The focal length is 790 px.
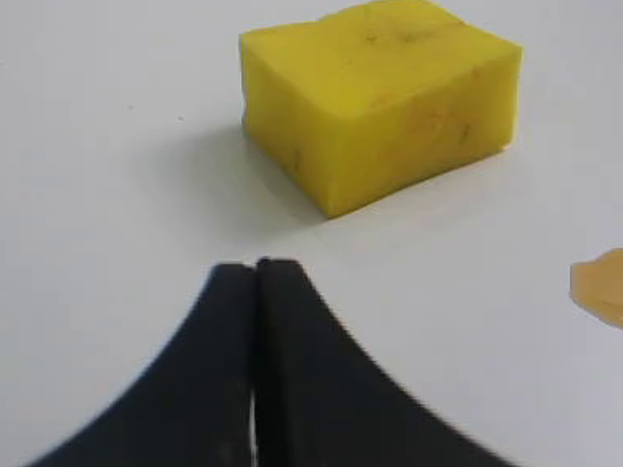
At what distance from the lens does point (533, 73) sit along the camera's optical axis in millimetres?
528

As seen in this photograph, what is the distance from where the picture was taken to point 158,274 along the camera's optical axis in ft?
1.231

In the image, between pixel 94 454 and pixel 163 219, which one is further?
pixel 163 219

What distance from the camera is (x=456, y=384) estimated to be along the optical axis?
13.15 inches

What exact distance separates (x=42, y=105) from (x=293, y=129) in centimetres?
18.3

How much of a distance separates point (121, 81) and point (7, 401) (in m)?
0.255

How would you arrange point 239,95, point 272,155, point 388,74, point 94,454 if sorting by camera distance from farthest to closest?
point 239,95 → point 272,155 → point 388,74 → point 94,454

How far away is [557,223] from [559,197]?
2.2cm

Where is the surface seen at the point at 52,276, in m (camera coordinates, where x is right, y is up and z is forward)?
(-0.123, -0.020, 0.373)

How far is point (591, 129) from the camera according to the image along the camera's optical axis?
0.477 meters

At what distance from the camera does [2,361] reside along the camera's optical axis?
0.335 meters

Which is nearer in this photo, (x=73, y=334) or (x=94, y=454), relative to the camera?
(x=94, y=454)

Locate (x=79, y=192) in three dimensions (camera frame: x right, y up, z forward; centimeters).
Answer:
(-12.5, 2.2, 42.1)

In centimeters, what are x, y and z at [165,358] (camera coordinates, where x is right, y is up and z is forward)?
(-1.6, -1.4, 8.8)

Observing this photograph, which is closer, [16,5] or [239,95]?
[239,95]

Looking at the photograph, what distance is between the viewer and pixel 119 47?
0.548 meters

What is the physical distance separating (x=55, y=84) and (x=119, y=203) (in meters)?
0.142

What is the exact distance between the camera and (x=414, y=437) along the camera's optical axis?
73 mm

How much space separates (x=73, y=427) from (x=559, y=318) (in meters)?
0.209

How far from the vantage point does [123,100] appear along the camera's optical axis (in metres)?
0.493

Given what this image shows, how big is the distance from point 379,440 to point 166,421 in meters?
0.019

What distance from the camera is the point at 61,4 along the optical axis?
604 millimetres

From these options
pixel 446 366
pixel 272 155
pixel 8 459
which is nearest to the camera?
pixel 8 459
